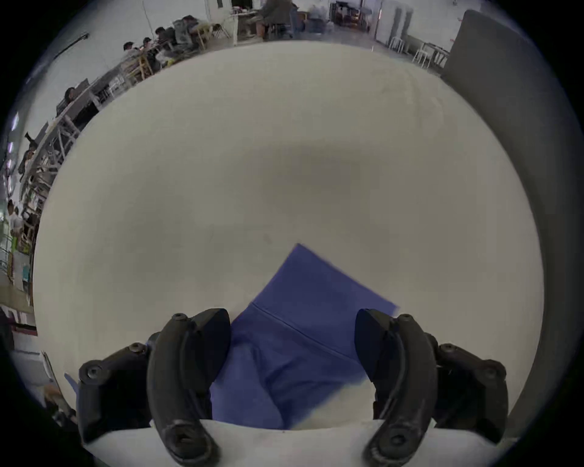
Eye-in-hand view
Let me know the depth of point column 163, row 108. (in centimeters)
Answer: ~12.9 cm
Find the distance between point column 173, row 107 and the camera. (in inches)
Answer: ~5.1 in
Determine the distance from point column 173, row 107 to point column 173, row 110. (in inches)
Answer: ~0.2 in
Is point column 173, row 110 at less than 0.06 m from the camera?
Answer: no
